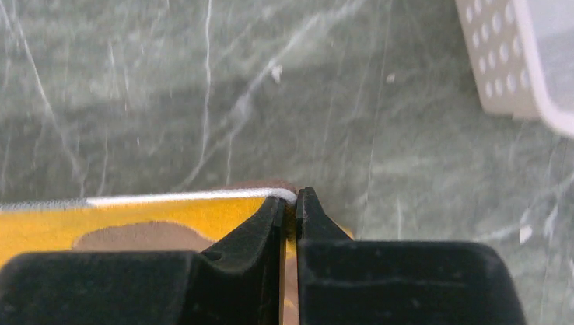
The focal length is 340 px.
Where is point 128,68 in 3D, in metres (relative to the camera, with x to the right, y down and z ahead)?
(-0.115, -0.069, 0.251)

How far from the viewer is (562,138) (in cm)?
19.9

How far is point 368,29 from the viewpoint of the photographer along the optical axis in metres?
0.216

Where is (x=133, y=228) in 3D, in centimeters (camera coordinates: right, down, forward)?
(-9.6, 4.2, 21.8)

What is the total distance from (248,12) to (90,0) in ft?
0.397

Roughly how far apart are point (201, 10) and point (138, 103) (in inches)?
3.19

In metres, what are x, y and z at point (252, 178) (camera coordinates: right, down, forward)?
(-0.024, 0.011, 0.241)

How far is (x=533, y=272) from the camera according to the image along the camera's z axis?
0.210m

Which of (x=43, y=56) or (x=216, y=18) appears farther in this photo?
(x=43, y=56)

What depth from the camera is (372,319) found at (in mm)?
30

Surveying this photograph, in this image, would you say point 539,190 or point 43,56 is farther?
point 43,56

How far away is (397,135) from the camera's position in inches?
8.62

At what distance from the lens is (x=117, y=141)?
0.258 m

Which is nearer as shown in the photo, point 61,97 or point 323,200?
point 323,200

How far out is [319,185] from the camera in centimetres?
23.2

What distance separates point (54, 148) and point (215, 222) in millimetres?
160

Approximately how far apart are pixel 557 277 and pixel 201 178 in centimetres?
24.8

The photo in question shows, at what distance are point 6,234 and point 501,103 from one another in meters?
0.312

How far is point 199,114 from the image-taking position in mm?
244

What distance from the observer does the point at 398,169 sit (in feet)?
0.724

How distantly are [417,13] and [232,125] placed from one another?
0.474 feet
